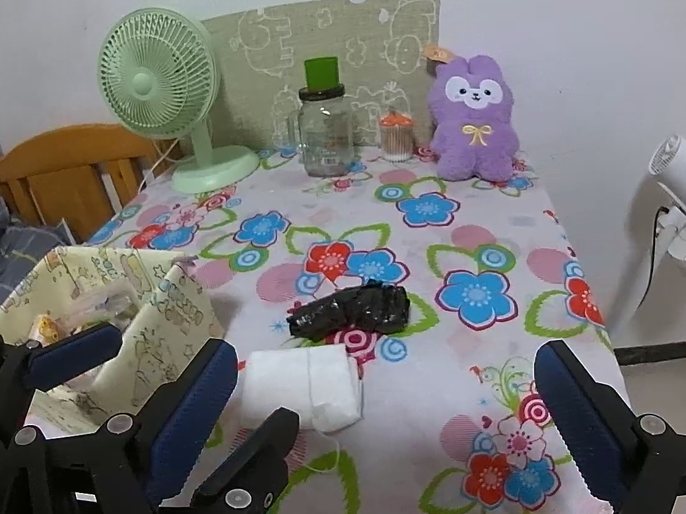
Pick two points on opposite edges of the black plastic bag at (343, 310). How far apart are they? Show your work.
Actual size ≈ 10.4 cm
Endpoints: (290, 315), (409, 304)
Size in pixels = sqrt((409 - 290)^2 + (315 - 304)^2) = 120 px
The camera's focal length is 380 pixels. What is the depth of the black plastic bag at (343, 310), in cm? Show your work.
Distance = focal length * actual size / size in pixels = 380 * 10.4 / 120 = 32.9 cm
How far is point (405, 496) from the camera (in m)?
0.209
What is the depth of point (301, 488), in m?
0.214
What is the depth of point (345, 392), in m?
0.258
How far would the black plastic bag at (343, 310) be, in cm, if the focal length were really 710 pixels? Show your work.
Distance = focal length * actual size / size in pixels = 710 * 10.4 / 120 = 61.5 cm
